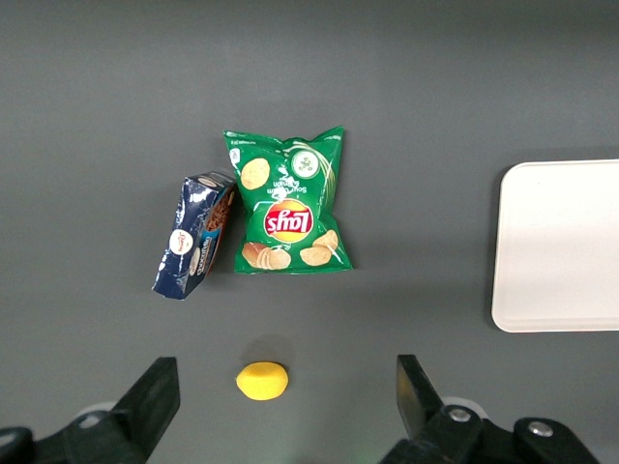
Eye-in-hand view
Query: What's the span of the blue cookie box along its longest direction?
Result: roughly 171 mm
Query: How do the lemon and the chip bag compare, which is closer to the camera?
Result: the chip bag
Query: The lemon: how long?
Result: roughly 83 mm
Query: Could you figure out which of the blue cookie box and the tray is farther away?
Result: the tray
